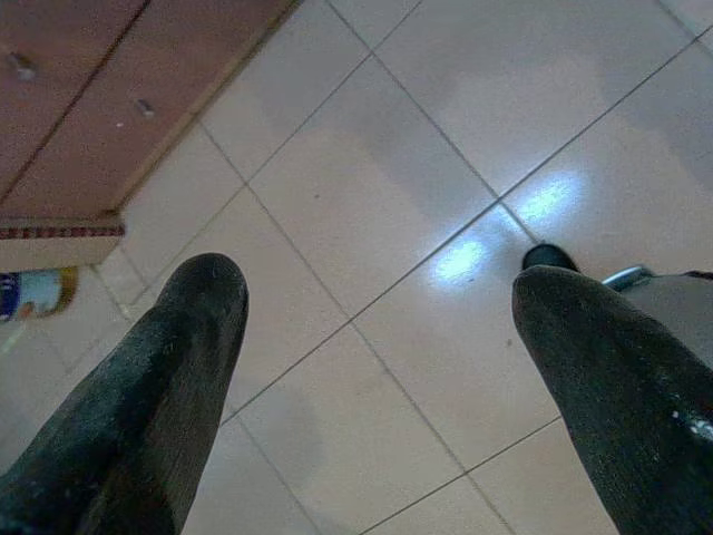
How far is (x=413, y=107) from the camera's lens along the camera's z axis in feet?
2.157

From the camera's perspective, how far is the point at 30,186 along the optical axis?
2.144 feet

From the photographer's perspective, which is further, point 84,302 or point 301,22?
point 84,302

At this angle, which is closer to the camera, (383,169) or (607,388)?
(607,388)

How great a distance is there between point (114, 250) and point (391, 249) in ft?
1.859

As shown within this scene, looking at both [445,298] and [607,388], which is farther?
[445,298]

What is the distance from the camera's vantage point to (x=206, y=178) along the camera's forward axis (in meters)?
0.789

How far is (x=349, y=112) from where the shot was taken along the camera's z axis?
69.0cm

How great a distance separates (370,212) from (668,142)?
40.2cm

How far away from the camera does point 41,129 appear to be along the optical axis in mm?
581

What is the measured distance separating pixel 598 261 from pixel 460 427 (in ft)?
1.014

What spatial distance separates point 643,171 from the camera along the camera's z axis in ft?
1.863

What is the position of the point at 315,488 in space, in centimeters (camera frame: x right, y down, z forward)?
(-7.9, 38.4, 75.8)

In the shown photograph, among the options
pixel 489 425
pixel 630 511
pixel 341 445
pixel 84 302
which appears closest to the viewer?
pixel 630 511

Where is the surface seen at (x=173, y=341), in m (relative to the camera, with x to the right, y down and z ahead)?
(-0.028, 0.012, 0.067)

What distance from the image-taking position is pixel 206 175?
2.586ft

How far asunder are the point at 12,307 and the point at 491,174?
855 millimetres

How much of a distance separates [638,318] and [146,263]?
0.902m

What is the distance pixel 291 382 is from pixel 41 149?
50.4cm

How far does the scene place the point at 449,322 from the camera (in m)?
0.663

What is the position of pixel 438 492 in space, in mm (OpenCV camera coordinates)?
(118, 351, 684)

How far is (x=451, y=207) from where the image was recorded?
2.132 feet

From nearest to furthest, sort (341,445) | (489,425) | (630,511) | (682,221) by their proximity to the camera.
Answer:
(630,511) → (682,221) → (489,425) → (341,445)
